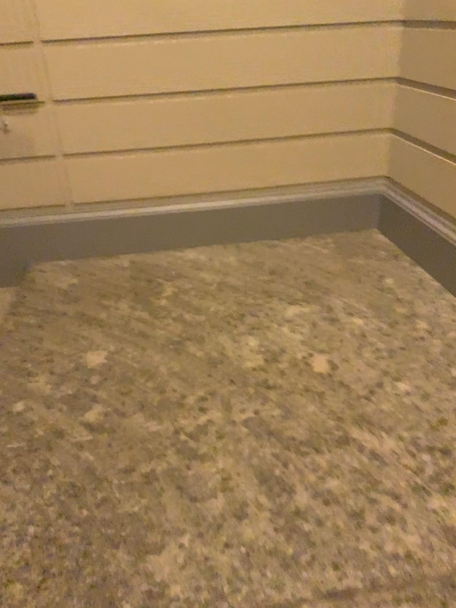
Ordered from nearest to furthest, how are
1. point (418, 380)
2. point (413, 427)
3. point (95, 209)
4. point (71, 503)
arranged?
1. point (71, 503)
2. point (413, 427)
3. point (418, 380)
4. point (95, 209)

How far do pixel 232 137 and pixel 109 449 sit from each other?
2096mm

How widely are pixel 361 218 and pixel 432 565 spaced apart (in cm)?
244

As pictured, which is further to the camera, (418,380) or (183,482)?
(418,380)

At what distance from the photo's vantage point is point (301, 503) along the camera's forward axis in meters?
1.56

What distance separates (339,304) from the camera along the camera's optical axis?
261cm

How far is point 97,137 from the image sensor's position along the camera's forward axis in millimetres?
3025

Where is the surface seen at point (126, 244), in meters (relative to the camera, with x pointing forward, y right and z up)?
(3.29, -0.65, 0.34)

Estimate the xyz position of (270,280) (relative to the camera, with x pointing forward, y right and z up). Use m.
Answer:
(2.88, 0.25, 0.10)

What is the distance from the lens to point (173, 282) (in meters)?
2.89

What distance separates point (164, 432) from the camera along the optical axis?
1851 millimetres

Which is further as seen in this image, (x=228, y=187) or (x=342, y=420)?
(x=228, y=187)

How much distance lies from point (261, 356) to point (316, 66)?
6.12 ft

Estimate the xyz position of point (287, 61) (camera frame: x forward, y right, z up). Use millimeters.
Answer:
(3008, 357, 1394)

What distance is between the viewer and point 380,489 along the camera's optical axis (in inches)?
63.0

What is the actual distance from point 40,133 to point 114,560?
2.42m

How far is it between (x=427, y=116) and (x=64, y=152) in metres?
2.07

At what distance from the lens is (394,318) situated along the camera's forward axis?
2.47m

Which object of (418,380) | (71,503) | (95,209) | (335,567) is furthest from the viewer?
(95,209)

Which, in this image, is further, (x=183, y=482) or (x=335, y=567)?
(x=183, y=482)

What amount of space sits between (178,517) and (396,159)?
99.2 inches

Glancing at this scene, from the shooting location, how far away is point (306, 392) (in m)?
2.02

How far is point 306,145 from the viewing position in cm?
325
